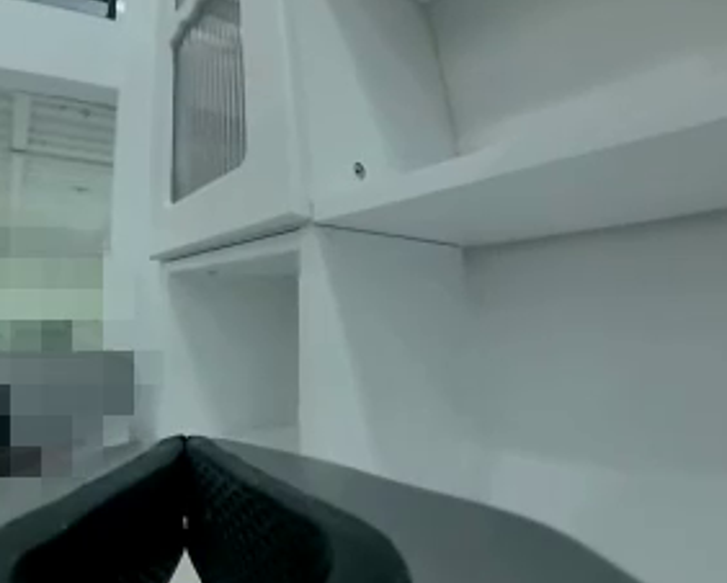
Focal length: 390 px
Going straight from the surface at (509, 91) to the surface at (408, 109) covers 121 millimetres.
The camera is separated from the surface at (253, 550) by 82 millimetres.
The distance between the lens and the surface at (228, 481) is 92 millimetres.
The distance separating the surface at (228, 481) and the surface at (253, 550) is roughly 19 millimetres.
